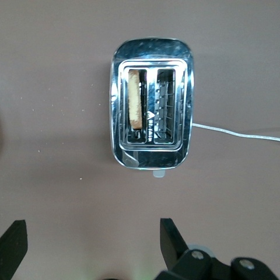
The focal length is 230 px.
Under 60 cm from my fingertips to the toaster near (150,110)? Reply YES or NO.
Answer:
YES.
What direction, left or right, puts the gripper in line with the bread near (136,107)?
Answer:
right
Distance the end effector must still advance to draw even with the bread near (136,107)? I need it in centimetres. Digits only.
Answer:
24.5
